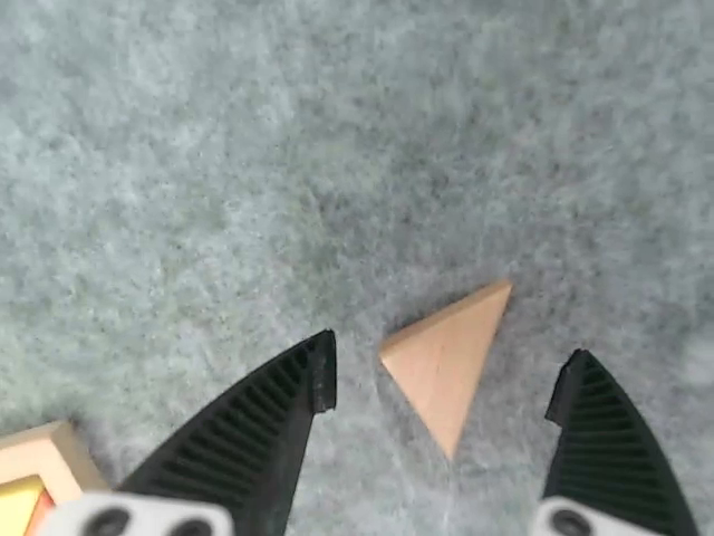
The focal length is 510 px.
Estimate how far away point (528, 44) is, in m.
0.106
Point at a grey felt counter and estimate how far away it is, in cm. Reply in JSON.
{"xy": [224, 134], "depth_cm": 11.7}
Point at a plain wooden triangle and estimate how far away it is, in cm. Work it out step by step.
Location: (446, 362)
Opposite edges: (389, 338), (481, 370)
Size in pixels = sqrt((481 - 389)^2 + (370 - 338)^2) = 97 px
True size ≈ 2.4 cm
Distance = focal length * true size / size in pixels = 510 * 2.4 / 97 = 12.6 cm
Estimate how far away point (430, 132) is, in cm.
11.3
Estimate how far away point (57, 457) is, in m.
0.136
